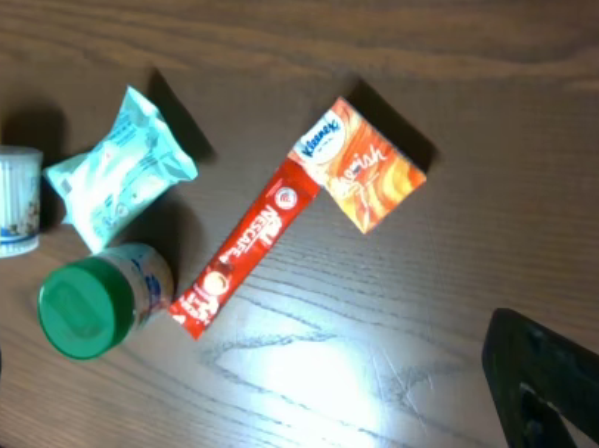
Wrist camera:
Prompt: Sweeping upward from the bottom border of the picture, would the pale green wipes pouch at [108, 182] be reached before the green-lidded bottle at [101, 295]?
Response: no

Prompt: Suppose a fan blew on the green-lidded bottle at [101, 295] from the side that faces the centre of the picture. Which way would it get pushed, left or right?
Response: left

